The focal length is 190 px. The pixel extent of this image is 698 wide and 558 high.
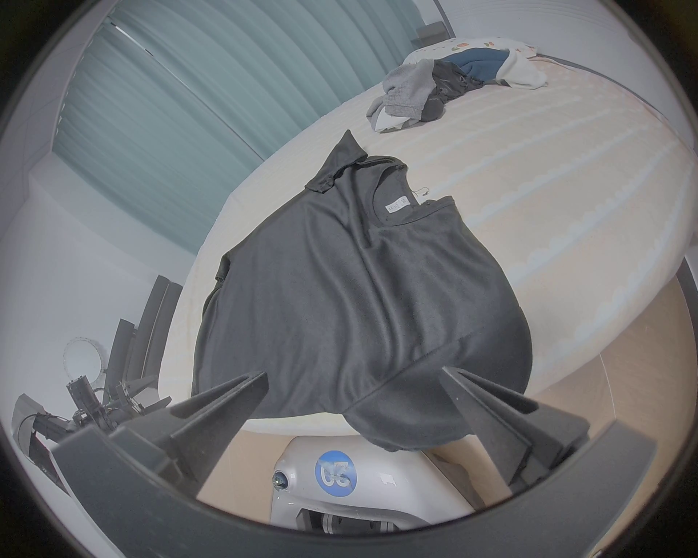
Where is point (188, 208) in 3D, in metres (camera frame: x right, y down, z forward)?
(-1.699, -0.753, 1.542)

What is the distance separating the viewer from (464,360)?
119mm

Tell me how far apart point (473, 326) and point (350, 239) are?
18.0 cm

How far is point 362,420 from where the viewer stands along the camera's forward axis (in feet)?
0.48

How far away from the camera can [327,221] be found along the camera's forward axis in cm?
30.5

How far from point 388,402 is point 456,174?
28.1 centimetres

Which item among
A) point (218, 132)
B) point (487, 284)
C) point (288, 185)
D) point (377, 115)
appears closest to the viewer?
point (487, 284)

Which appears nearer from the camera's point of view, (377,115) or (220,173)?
(377,115)

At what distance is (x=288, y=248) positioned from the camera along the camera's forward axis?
333 millimetres

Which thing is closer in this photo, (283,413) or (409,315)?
(409,315)

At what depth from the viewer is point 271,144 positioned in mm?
1268

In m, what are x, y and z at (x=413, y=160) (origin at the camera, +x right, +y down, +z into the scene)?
(0.109, -0.199, 0.272)

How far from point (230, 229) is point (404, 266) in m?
0.74

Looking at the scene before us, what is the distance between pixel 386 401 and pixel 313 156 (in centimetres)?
65.5

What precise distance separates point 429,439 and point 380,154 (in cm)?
43.2

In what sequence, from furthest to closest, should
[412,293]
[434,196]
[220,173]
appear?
1. [220,173]
2. [434,196]
3. [412,293]

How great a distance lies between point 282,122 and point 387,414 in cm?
175.7

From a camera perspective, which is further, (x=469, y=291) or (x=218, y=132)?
(x=218, y=132)

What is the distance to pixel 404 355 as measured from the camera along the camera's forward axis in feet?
0.48

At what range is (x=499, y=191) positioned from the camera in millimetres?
169

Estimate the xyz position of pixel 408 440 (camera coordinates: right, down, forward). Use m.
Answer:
(0.052, 0.138, 0.127)

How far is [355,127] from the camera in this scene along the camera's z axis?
49.0 cm

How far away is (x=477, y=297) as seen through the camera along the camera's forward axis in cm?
13.8
